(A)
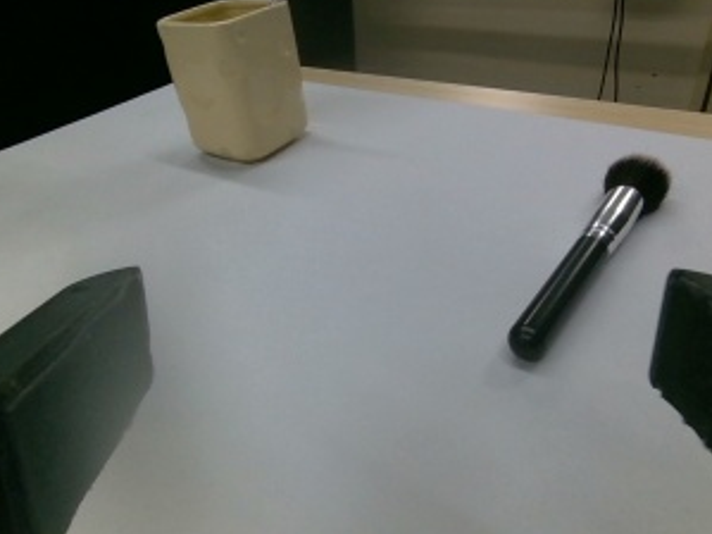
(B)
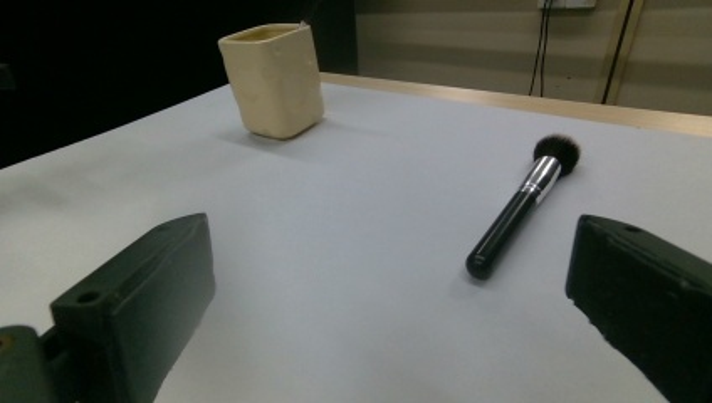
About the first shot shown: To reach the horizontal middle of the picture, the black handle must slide left.
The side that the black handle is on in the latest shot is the right.
